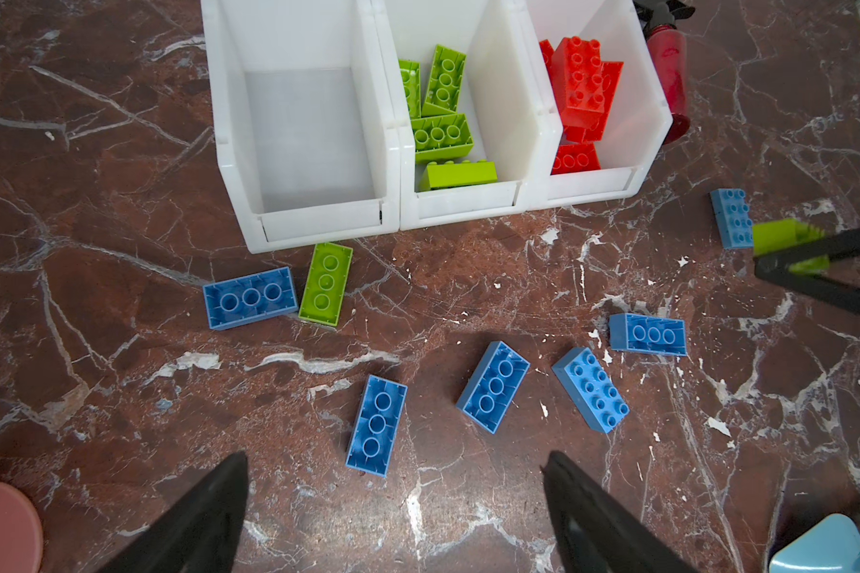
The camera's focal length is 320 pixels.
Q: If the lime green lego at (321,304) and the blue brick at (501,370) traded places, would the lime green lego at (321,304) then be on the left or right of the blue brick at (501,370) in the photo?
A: Right.
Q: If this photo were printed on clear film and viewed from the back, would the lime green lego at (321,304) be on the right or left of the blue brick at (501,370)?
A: Right.
